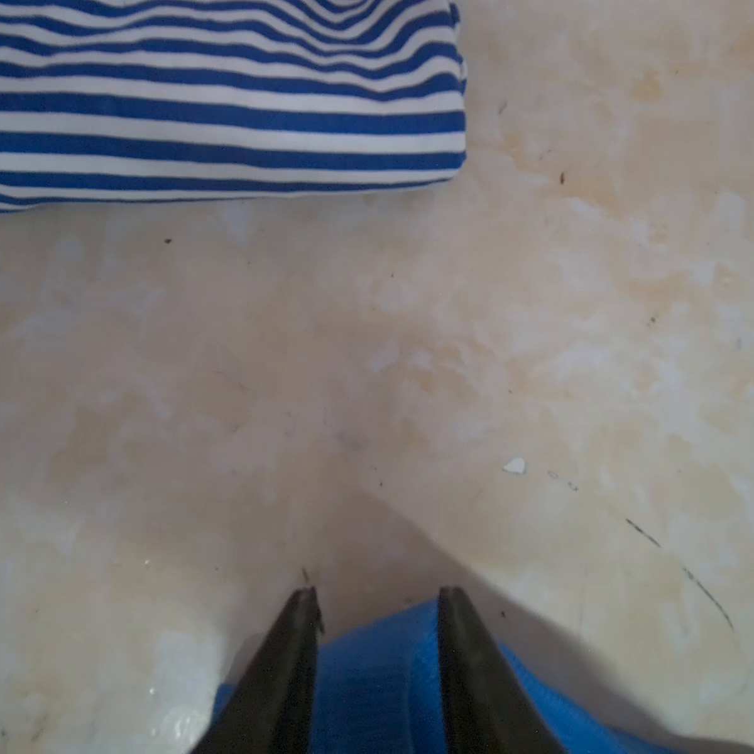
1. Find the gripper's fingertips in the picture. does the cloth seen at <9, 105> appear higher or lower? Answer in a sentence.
The cloth seen at <9, 105> is higher in the picture.
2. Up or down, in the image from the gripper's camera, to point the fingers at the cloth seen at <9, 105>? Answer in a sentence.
From the wrist cam's viewpoint, getting the tool on the cloth seen at <9, 105> means going up.
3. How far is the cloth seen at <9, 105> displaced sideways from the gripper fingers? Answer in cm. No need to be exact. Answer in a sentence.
Laterally, the cloth seen at <9, 105> lies away from the gripper tips by 10 centimetres left.
